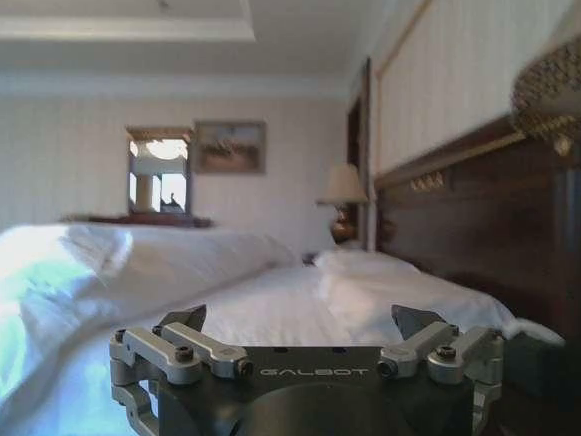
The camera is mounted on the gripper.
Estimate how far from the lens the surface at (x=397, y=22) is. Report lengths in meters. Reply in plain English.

The surface at (x=397, y=22) is at a depth of 2.477 m.

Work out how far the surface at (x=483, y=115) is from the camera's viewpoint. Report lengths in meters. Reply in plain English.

The surface at (x=483, y=115) sits 1.326 m from the camera.

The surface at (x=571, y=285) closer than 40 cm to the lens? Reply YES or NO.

NO

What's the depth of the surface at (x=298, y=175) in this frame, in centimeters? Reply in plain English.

The surface at (x=298, y=175) lies at roughly 441.6 cm from the camera.

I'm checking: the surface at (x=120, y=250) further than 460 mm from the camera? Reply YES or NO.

YES

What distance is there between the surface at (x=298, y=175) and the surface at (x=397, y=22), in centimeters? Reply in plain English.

The Euclidean distance from the surface at (x=298, y=175) to the surface at (x=397, y=22) measures 216.0 cm.

